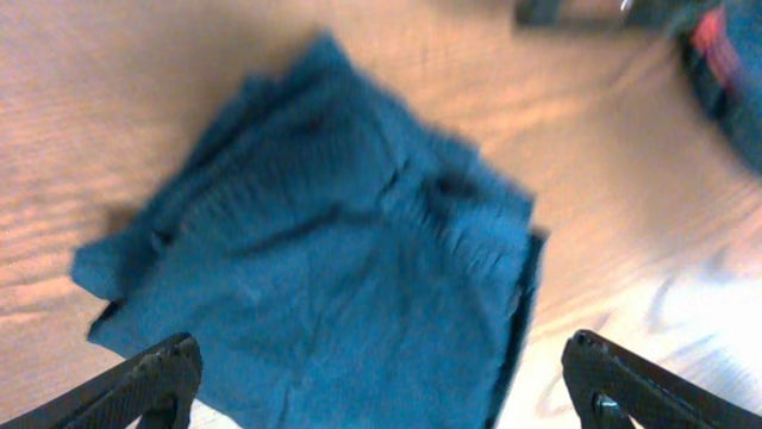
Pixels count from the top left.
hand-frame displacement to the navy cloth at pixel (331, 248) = 0.04 meters left / 0.08 meters down / 0.18 meters forward
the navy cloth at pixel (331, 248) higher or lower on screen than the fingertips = higher
